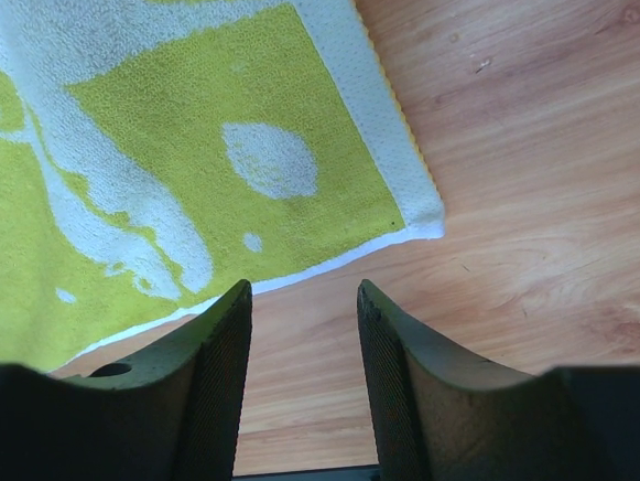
(1) What's the distance from my viewpoint to the point at x=342, y=95? Use a full sentence.
Solution: Relative to the camera, the point at x=342, y=95 sits at a depth of 0.139 metres.
(2) What's the depth of the point at x=357, y=42 in this frame? Tell me briefly.
Solution: The depth at the point at x=357, y=42 is 0.128 metres.
(3) Need to know if the point at x=407, y=427 is further from the camera than the point at x=165, y=168. True or false?
Solution: False.
(4) Determine whether the point at x=219, y=105 is located at a distance greater than 0.3 metres from the camera. True or false?
Solution: False.
(5) Depth estimate for the point at x=498, y=152, please. Use a full sentence.
Solution: The distance between the lens and the point at x=498, y=152 is 0.148 metres.
